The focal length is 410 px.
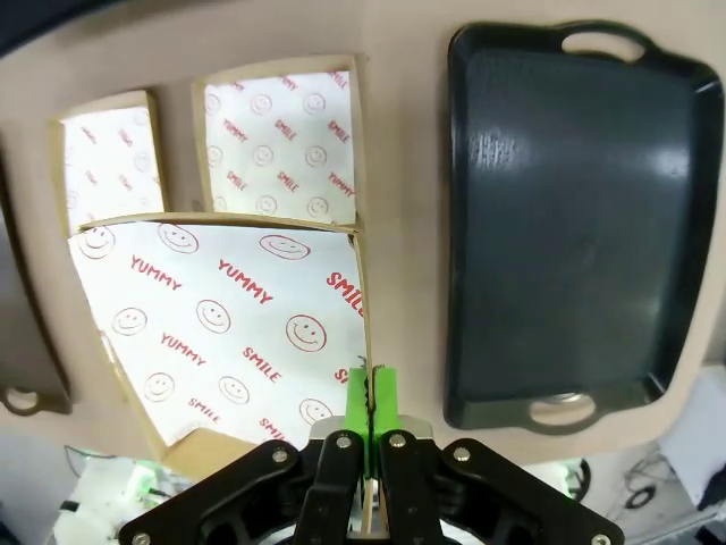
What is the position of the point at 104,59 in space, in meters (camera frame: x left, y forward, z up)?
(0.245, 0.294, 0.211)

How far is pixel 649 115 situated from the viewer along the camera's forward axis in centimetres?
29.6

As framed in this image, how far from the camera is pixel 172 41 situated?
0.291 m

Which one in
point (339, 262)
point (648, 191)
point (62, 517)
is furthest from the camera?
point (62, 517)

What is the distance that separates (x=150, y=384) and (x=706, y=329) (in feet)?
1.905

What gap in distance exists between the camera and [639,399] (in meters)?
0.410

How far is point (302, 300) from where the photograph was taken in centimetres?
14.8

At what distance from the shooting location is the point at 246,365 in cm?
16.8

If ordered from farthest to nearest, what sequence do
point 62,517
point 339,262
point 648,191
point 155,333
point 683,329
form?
point 62,517 → point 683,329 → point 648,191 → point 155,333 → point 339,262

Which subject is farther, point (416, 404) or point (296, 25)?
point (416, 404)

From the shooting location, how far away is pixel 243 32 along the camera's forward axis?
11.39 inches

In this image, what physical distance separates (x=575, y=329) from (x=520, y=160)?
18.7 cm

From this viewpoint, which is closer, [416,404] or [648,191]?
[648,191]

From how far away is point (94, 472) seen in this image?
63.1 centimetres

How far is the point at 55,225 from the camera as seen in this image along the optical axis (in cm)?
36.4

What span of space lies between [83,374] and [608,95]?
671 mm

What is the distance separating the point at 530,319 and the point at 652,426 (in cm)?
30.8

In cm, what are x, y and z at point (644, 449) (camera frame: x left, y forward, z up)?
(-144.7, 165.4, -85.5)

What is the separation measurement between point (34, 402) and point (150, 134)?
1.519 feet

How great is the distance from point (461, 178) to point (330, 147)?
11.0cm

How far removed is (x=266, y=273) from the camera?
14.5 cm

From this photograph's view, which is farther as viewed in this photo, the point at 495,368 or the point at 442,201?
the point at 495,368

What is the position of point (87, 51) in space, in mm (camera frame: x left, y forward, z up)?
(268, 289, 224)
